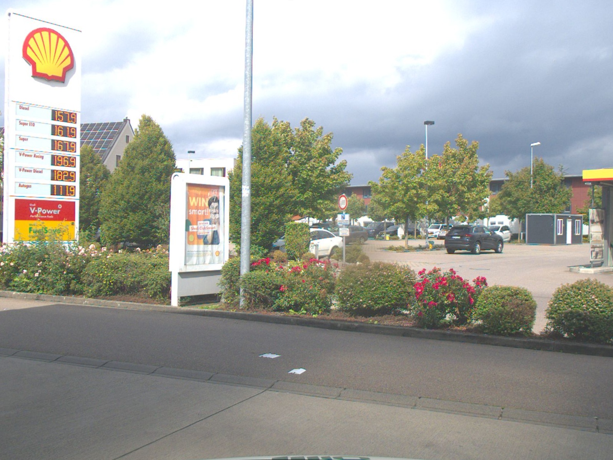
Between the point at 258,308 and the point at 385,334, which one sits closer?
the point at 385,334

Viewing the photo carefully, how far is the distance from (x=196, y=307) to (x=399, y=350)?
5877 millimetres

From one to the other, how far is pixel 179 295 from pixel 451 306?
597cm

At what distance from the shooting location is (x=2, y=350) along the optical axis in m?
8.01

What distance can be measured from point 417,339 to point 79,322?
571 centimetres

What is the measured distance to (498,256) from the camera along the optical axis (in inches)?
1309

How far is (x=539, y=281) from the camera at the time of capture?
66.1 ft

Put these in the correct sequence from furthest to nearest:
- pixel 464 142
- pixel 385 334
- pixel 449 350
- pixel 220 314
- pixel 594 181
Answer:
1. pixel 464 142
2. pixel 594 181
3. pixel 220 314
4. pixel 385 334
5. pixel 449 350

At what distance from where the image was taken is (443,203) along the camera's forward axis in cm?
4349

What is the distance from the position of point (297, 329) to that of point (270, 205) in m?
16.7

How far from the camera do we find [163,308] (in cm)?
1187

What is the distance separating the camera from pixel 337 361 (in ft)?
24.0

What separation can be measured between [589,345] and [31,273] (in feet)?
38.7

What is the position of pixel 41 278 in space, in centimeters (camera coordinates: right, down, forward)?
(-619, 107, 1426)

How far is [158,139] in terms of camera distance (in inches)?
1306

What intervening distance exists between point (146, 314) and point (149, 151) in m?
22.4

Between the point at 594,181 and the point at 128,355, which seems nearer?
the point at 128,355

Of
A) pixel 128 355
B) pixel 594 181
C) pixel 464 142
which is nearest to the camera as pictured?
pixel 128 355

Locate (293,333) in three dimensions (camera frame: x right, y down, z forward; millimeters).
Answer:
(-201, 1522, 9558)

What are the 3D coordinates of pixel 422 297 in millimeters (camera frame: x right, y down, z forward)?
(1762, 981, 9520)

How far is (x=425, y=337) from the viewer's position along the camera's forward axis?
910 cm

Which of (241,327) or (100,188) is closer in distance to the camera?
(241,327)

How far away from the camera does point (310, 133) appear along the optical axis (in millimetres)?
33144
